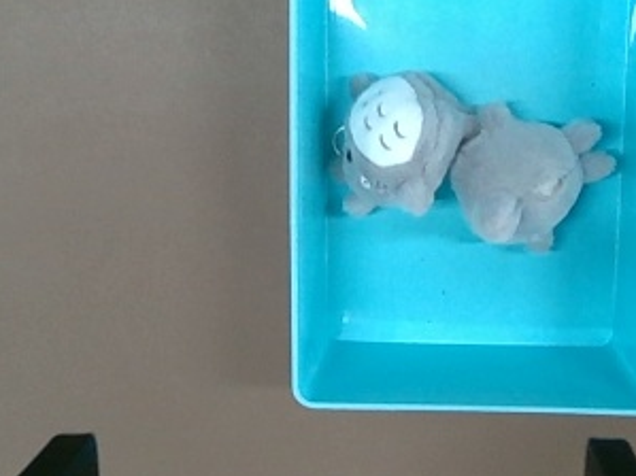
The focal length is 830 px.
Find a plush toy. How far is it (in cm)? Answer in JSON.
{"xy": [522, 175], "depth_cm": 54.4}
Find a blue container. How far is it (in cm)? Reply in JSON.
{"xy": [545, 11], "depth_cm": 59.9}
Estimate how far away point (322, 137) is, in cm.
59.7
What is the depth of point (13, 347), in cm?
64.9
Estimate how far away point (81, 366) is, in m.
0.65
